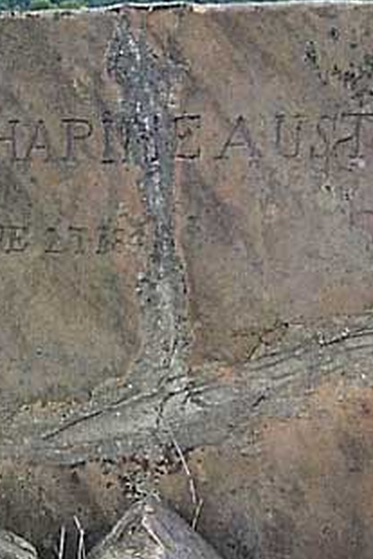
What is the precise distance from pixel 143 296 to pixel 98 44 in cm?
42

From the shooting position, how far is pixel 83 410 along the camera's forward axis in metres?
2.53

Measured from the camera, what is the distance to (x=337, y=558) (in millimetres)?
2535

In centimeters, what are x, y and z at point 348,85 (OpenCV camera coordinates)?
(27, -32, 241)

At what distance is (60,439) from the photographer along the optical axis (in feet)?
8.33

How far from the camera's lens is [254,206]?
2.45 m

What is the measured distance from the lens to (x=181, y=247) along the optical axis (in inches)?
96.7

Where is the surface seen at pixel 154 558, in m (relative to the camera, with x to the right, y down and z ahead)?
(-0.05, 0.42, 2.21)

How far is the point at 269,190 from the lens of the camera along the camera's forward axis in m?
2.44

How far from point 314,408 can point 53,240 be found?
1.74 ft

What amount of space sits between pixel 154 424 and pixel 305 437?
26 cm

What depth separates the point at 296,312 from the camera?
2.48 m

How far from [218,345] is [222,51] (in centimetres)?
49

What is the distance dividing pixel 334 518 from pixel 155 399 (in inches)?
14.8

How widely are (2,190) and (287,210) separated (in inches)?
19.0

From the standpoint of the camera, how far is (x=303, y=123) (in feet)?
7.96

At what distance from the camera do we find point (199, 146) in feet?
7.97

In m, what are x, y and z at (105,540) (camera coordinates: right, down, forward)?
(-0.14, 0.44, 2.44)
